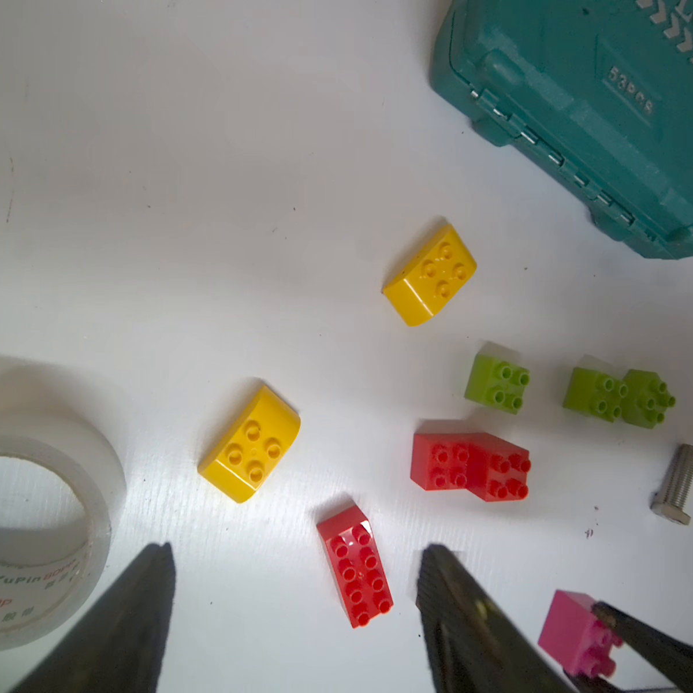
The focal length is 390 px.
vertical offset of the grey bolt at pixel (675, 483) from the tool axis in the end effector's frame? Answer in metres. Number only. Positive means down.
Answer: 0.16
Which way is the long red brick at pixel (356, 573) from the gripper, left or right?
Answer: right
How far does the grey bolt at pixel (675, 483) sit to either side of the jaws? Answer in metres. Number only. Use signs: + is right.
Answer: 0.33
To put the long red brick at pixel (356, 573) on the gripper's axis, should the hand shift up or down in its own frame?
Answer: down
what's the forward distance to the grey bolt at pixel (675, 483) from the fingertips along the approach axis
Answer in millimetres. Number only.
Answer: 187
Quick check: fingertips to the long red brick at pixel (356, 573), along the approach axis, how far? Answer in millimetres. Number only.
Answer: 96
